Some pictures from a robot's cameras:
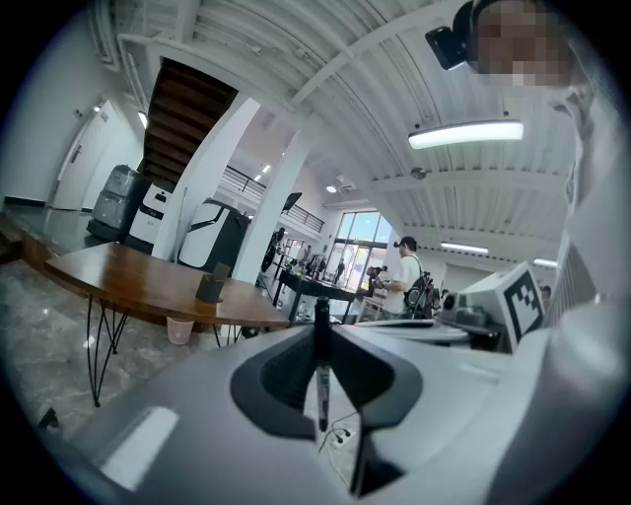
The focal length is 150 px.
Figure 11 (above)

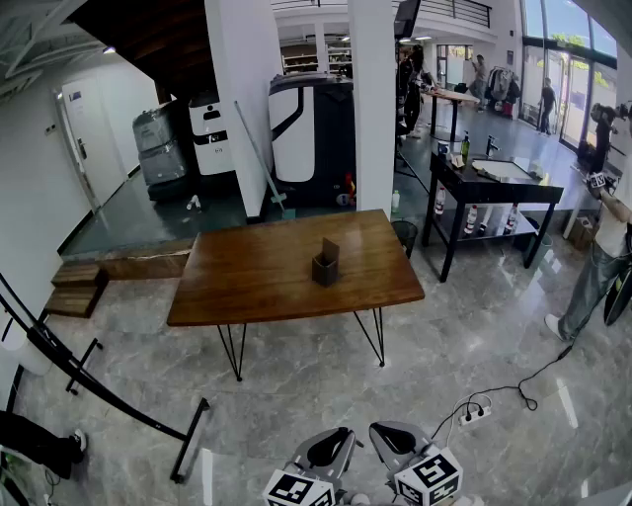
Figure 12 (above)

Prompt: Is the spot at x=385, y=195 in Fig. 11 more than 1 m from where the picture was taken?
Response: yes

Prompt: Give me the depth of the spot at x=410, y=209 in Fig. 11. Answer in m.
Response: ~2.97 m

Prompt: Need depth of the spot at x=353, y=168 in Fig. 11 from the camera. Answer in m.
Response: ~2.22 m

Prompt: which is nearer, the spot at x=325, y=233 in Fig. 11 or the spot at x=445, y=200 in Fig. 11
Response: the spot at x=445, y=200 in Fig. 11

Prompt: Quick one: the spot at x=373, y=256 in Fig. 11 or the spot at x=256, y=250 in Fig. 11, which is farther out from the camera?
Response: the spot at x=373, y=256 in Fig. 11

